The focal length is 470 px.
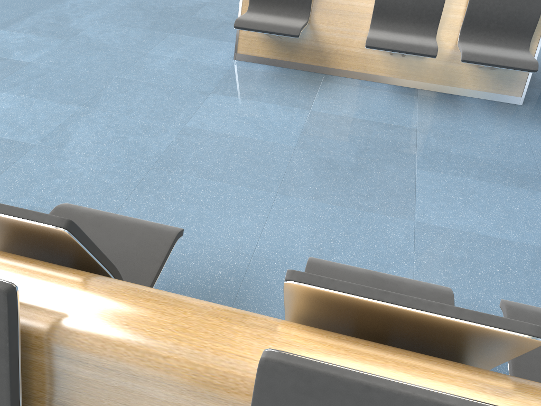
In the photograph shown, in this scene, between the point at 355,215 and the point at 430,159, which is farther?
the point at 430,159

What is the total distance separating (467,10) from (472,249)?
1.98 meters

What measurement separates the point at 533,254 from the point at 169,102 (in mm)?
2419

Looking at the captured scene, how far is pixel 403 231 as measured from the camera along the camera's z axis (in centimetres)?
237

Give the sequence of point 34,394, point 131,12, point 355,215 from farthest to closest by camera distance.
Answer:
point 131,12, point 355,215, point 34,394

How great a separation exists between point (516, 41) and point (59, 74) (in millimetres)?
3359

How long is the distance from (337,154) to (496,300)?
1.25 meters

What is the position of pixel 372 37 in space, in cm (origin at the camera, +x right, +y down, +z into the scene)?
(72, -117, 331)

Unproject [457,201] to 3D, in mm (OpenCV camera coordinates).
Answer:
(1034, -10, 2588)

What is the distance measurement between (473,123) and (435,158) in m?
0.61

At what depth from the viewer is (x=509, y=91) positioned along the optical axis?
3528 millimetres

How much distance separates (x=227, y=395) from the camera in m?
0.89

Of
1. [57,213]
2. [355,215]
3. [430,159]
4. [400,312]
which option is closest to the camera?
[400,312]

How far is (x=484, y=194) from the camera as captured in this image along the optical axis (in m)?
2.65

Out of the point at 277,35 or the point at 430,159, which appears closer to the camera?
the point at 430,159

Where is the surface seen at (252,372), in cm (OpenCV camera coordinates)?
(-3, 32, 89)

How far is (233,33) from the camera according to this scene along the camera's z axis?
4349mm

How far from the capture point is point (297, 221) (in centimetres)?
239

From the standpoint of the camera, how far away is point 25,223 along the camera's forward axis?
3.35 ft

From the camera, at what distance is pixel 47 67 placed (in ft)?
11.8

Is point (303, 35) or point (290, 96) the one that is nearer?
point (290, 96)

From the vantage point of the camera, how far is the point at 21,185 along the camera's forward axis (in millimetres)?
2485

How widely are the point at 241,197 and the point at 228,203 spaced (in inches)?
3.2
